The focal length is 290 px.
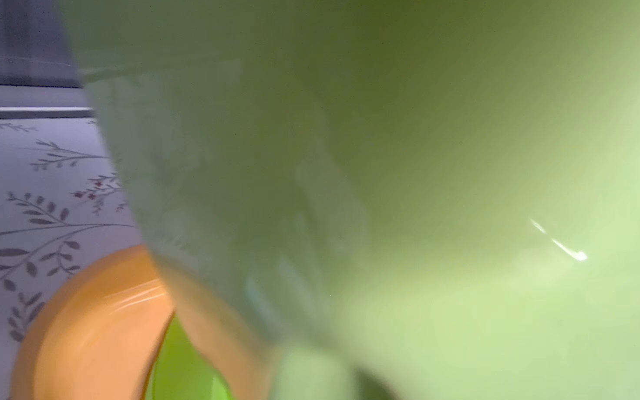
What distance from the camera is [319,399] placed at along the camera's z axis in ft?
0.208

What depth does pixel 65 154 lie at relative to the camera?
23.0cm

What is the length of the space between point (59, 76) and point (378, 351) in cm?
32.0

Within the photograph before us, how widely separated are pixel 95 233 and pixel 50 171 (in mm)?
50

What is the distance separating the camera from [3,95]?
0.772ft

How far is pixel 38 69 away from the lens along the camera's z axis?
252 millimetres

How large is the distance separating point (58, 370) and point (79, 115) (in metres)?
0.190

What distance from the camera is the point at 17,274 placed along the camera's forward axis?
0.189m

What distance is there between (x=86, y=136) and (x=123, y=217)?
6.8cm

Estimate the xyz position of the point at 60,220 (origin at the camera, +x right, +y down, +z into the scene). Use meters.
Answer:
(-0.167, 0.012, 0.211)

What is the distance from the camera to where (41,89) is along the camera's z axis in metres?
0.255

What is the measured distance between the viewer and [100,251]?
215mm

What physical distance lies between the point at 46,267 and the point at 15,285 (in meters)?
0.015

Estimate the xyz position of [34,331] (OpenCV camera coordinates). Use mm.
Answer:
(-116, 50, 135)

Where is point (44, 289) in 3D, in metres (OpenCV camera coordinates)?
(-0.160, 0.048, 0.192)

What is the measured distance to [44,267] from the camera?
19.7 cm

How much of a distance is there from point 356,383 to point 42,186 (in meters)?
0.245

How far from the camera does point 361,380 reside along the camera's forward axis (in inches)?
2.72
